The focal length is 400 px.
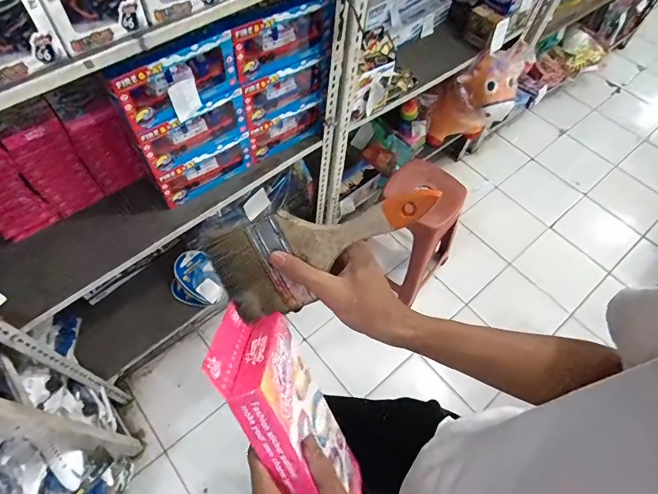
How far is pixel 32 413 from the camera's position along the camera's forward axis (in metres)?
0.737

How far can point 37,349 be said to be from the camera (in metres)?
0.863

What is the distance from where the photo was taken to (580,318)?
168.4 cm

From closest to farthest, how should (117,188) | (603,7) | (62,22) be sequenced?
(62,22), (117,188), (603,7)

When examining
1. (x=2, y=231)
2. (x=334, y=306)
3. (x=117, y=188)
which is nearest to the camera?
(x=334, y=306)

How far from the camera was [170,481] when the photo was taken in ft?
4.372

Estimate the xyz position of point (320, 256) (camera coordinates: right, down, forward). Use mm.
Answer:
(-8, 8, 366)

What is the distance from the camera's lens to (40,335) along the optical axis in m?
1.102

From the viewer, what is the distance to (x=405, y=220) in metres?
0.347

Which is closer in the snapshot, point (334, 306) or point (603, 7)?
point (334, 306)

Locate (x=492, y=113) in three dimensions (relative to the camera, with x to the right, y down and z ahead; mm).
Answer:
(606, -497, 1531)

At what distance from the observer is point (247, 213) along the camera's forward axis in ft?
4.439

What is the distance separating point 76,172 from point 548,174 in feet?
6.821

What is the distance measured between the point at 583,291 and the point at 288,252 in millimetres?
1771

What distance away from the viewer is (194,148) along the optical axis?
0.888m

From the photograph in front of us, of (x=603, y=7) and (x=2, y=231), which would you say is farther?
(x=603, y=7)

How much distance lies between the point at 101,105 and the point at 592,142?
2.398m

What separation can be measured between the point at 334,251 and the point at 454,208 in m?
1.108

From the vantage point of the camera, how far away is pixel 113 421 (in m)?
1.168

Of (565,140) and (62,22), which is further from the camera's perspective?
(565,140)

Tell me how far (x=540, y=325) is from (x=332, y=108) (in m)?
1.247

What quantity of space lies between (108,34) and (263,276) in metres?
0.447

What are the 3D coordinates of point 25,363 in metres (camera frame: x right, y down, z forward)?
(-0.758, 0.290, 0.967)
